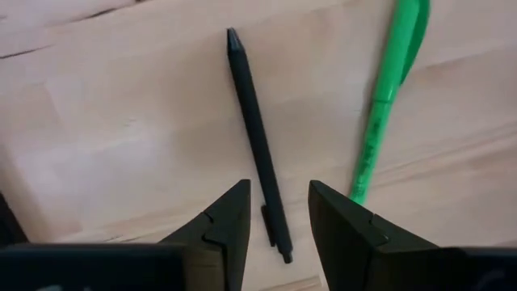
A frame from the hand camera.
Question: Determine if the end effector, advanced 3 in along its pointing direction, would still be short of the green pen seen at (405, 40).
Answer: no

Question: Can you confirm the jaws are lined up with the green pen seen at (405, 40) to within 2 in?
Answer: no

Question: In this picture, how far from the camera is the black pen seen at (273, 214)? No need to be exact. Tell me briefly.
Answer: Close to 6 in.

